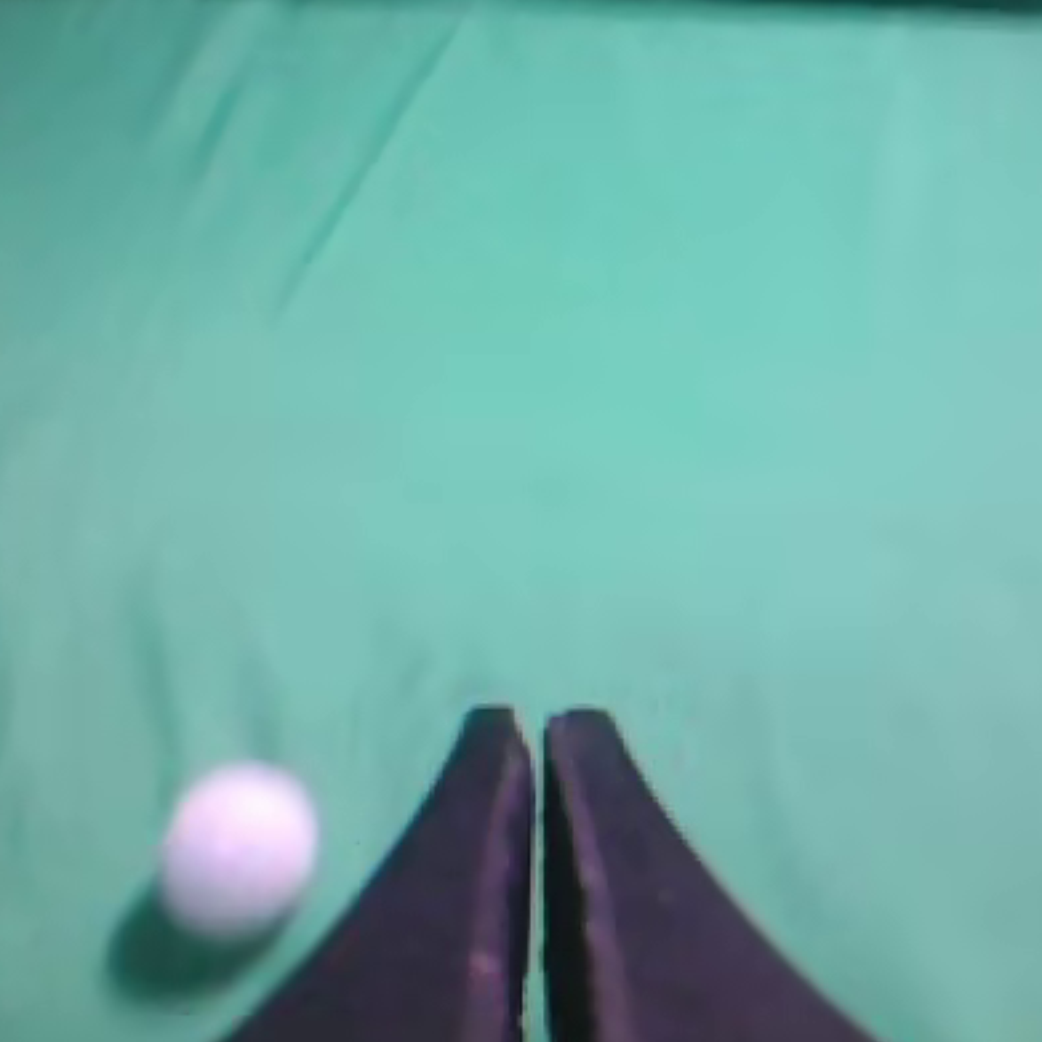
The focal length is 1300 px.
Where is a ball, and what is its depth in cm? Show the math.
Pixel: (238, 867)
Edges: (170, 830), (311, 877)
Size in pixels = √((311 - 170)² + (877 - 830)²) = 149 px
Actual size ≈ 3.8 cm
Distance = focal length × actual size / size in pixels = 1300 × 3.8 / 149 = 33.2 cm
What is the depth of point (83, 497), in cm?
47.1
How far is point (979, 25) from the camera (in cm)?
63.3
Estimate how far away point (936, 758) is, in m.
0.362
